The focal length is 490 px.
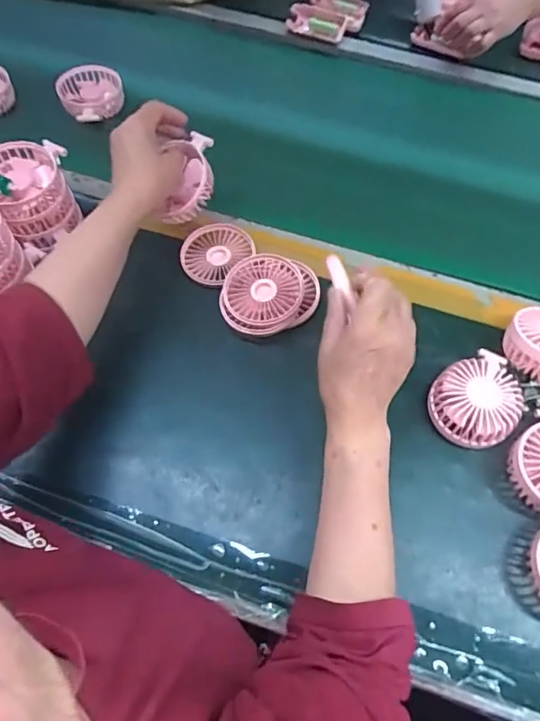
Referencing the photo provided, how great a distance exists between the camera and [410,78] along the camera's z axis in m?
0.803

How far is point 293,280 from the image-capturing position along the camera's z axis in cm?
56.3

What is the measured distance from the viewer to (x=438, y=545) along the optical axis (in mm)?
474

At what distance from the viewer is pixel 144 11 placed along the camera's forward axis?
938 mm

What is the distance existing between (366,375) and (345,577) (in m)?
0.163

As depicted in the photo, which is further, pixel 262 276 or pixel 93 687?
pixel 262 276

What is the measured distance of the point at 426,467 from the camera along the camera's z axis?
50.4 cm

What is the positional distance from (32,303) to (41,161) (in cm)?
24.9

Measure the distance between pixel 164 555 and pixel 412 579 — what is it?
24.0 cm

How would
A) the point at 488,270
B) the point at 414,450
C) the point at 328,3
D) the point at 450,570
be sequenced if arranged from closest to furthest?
the point at 450,570 < the point at 414,450 < the point at 488,270 < the point at 328,3

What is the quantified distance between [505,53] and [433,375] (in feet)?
2.089

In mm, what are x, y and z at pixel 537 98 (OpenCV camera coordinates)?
(425, -414, 790)

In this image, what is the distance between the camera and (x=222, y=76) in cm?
89.0

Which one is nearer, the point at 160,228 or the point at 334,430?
the point at 334,430

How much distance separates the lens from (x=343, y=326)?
0.412 meters

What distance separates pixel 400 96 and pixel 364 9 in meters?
0.240

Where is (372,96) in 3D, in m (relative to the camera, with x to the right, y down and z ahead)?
(0.160, -0.407, 0.781)

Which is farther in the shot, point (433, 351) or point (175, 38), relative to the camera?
point (175, 38)

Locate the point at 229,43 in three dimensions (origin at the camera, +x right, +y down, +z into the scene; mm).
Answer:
(-70, -556, 904)

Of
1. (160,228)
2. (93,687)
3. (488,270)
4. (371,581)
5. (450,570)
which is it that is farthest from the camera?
(488,270)

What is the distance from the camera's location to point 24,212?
0.558 meters

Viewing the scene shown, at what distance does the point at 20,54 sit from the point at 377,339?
32.77 inches

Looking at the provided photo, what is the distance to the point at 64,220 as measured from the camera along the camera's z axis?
59.4 centimetres
